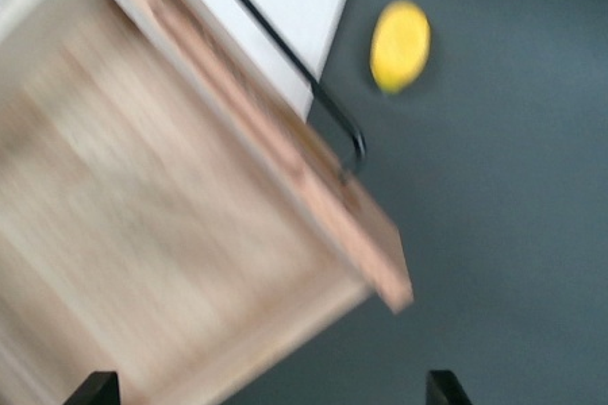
Question: The drawer @ x=134, y=228, relative to the gripper: left side or right side?
[A] right
[B] left
Answer: B

Question: how far ahead of the gripper tips is the drawer @ x=134, y=228 along its axis
[A] 22.8 centimetres
[B] 12.2 centimetres
[C] 3.5 centimetres
[D] 6.6 centimetres
Answer: A

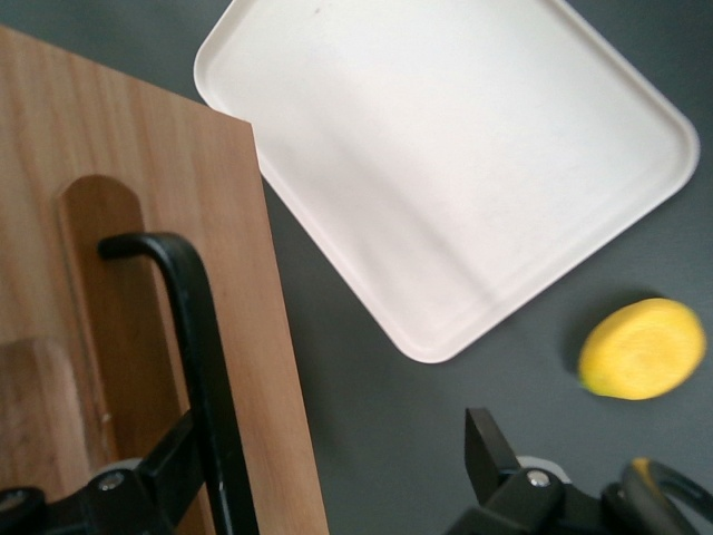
Question: The handle @ x=196, y=368, relative to the gripper: left side or right side?
[A] left
[B] right
Answer: A

